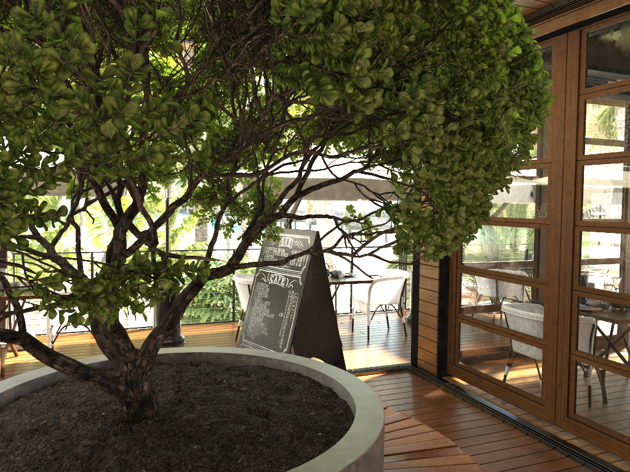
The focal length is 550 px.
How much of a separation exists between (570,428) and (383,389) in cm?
152

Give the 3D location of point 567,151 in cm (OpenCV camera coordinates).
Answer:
(177, -52, 383)

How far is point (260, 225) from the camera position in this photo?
6.68ft

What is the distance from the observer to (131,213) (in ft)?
4.32

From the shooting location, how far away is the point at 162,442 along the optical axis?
1775 millimetres

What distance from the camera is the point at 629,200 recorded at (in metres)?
3.41

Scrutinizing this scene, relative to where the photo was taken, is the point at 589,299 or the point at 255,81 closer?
the point at 255,81

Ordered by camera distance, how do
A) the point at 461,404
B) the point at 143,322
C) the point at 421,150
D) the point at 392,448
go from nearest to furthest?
1. the point at 421,150
2. the point at 392,448
3. the point at 461,404
4. the point at 143,322

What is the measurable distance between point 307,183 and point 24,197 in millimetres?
8048

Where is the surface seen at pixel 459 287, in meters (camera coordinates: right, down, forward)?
(1.32, 0.56, 4.98)

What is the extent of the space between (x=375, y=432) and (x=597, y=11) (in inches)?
121

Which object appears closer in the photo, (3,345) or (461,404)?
(461,404)

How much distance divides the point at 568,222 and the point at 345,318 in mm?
4337

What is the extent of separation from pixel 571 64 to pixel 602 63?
0.23 metres

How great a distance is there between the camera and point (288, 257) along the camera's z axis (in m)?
1.99

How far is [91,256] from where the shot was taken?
21.7 feet

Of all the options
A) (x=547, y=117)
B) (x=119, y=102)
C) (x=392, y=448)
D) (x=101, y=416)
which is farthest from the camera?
(x=547, y=117)

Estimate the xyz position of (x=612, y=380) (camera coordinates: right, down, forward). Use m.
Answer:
(1.93, 1.00, 3.53)

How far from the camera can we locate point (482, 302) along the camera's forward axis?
4704 mm

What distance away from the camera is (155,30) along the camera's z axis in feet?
2.37

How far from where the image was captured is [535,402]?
4134 mm

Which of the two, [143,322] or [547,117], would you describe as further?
[143,322]

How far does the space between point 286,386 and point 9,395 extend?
1.13m
